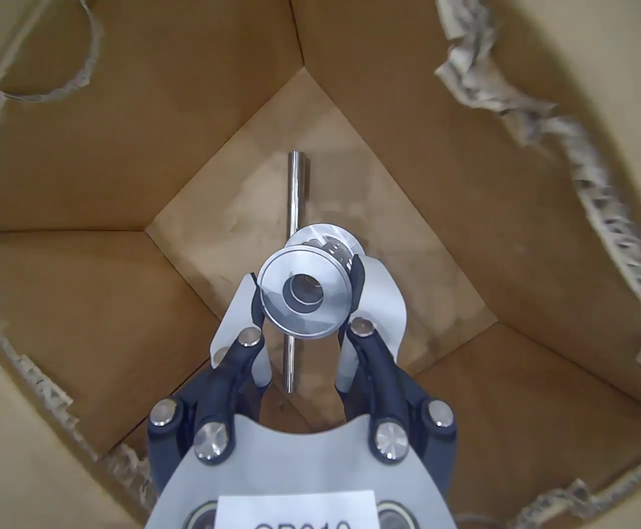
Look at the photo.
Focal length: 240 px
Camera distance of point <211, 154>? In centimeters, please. The depth is 22.1cm.
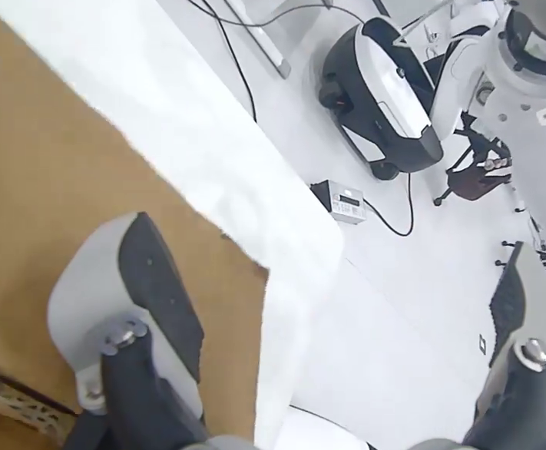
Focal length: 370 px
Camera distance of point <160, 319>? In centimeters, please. The depth is 9.7cm.
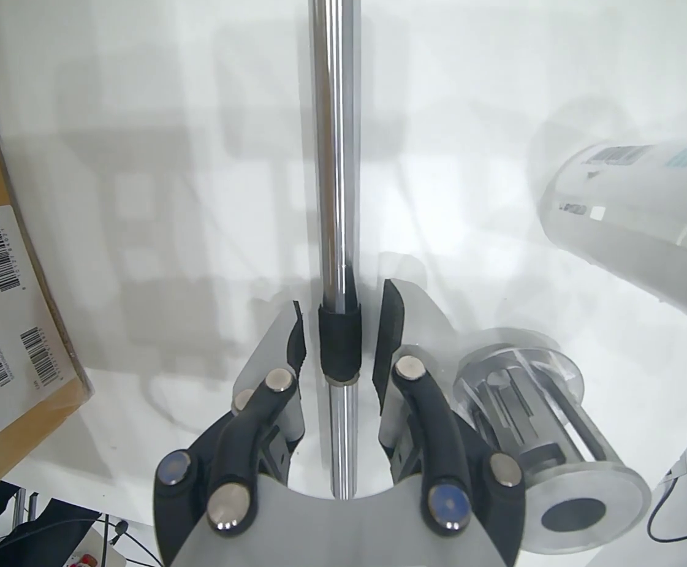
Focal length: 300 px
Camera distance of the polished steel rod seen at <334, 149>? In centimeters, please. The depth is 9.4cm.
